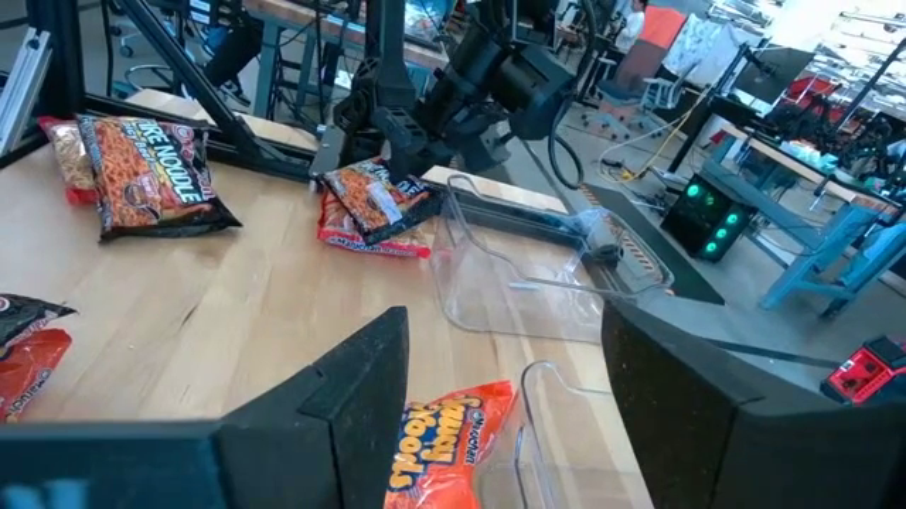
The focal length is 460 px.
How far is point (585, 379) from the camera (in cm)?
48.6
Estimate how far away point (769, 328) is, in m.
2.680
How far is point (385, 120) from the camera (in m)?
0.469
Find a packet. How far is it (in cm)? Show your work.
Location: (159, 202)
Endpoints: (148, 118), (172, 236)
Size in the image = sqrt((172 - 148)^2 + (236 - 118)^2) = 120 px
True size ≈ 12.6 cm
Depth = focal length * true size / size in the image = 460 * 12.6 / 120 = 48.3 cm
